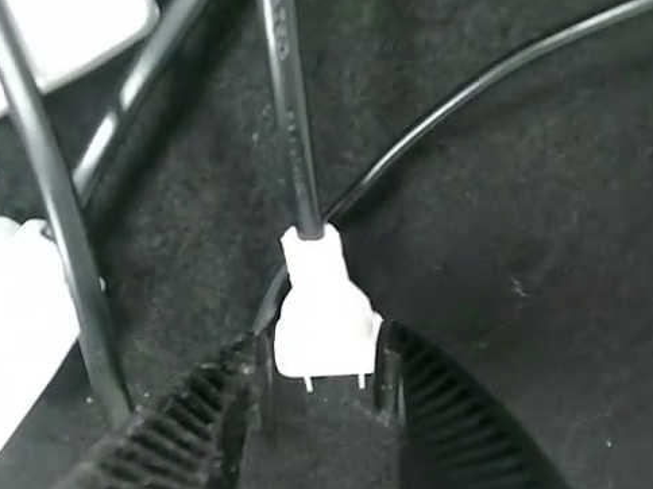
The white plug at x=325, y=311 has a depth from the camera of 0.118m.
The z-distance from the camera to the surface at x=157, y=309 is 0.139m.
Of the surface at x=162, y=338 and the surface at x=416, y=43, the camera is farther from the surface at x=162, y=338.
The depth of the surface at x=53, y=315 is 0.121m.
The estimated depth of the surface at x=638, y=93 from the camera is 0.120m.
